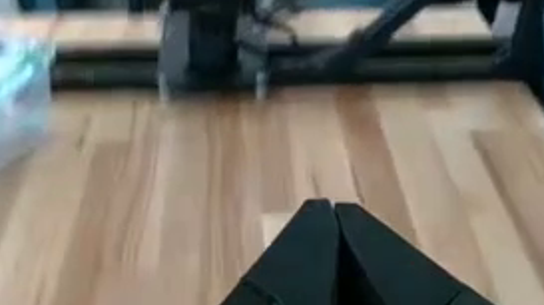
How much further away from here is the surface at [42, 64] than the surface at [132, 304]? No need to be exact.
132 millimeters

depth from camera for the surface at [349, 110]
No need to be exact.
732 millimeters

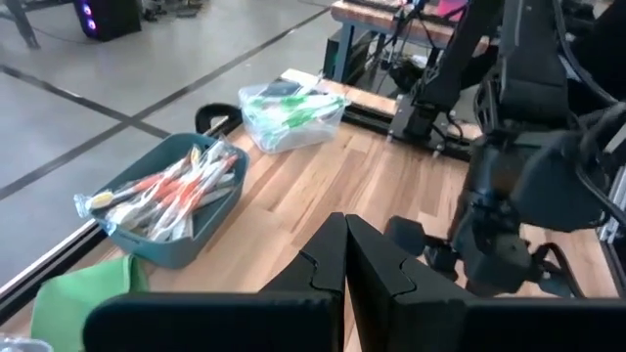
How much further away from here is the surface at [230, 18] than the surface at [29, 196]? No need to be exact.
2551 millimeters

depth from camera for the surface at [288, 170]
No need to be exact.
627 millimeters

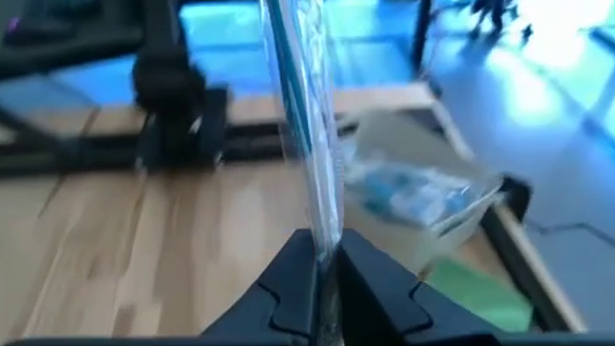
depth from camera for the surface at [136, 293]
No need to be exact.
437 millimeters

